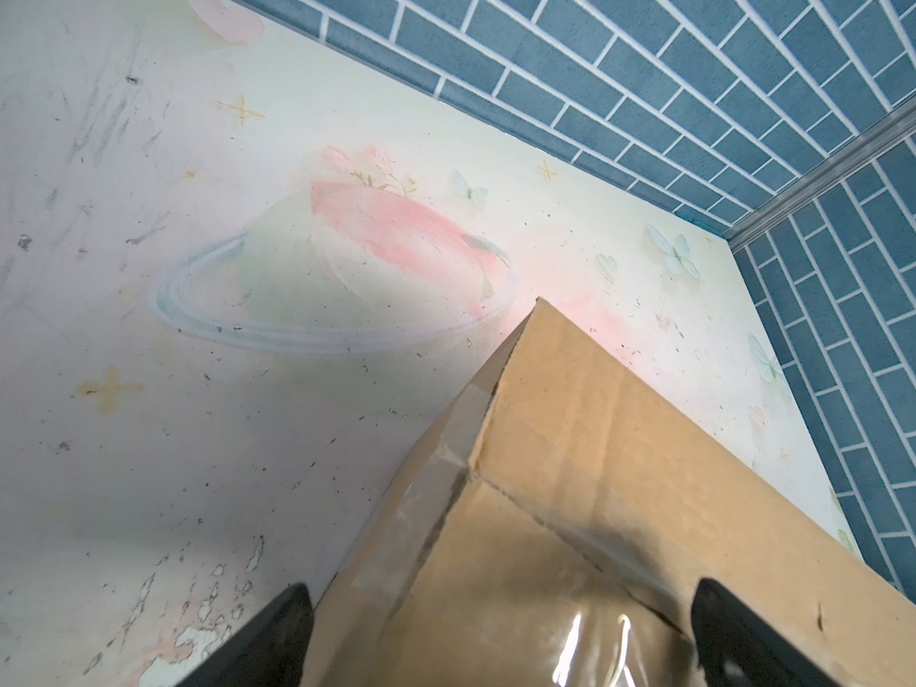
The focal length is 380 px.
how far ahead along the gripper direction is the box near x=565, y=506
The remaining forward travel before the fingers are even with the box near x=565, y=506 is 20 mm.
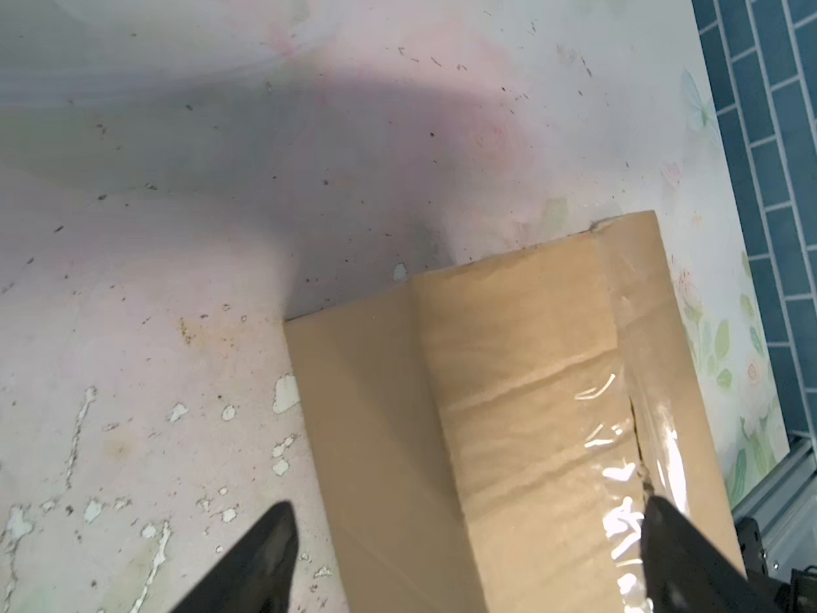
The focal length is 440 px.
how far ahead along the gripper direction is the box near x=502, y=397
The remaining forward travel before the fingers are even with the box near x=502, y=397 is 38 mm.
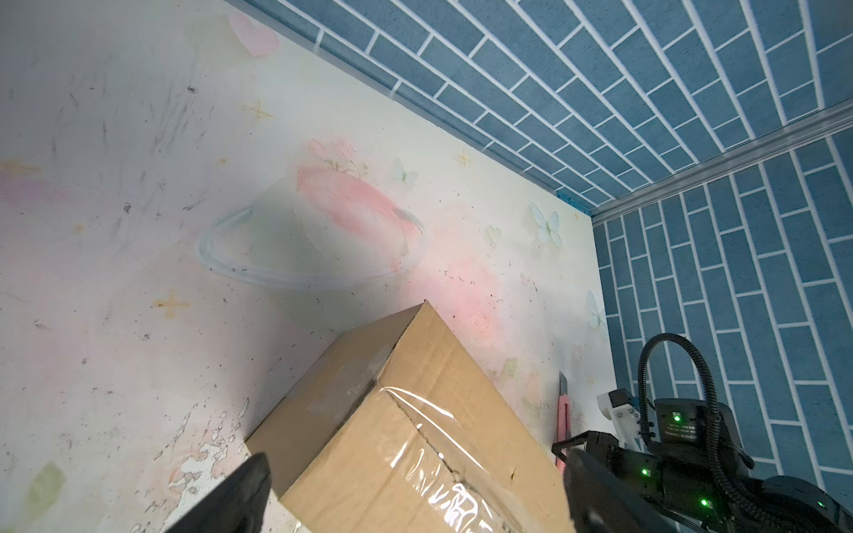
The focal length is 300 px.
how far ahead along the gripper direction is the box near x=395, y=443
The remaining forward travel before the fingers are even with the box near x=395, y=443 is 55 mm.
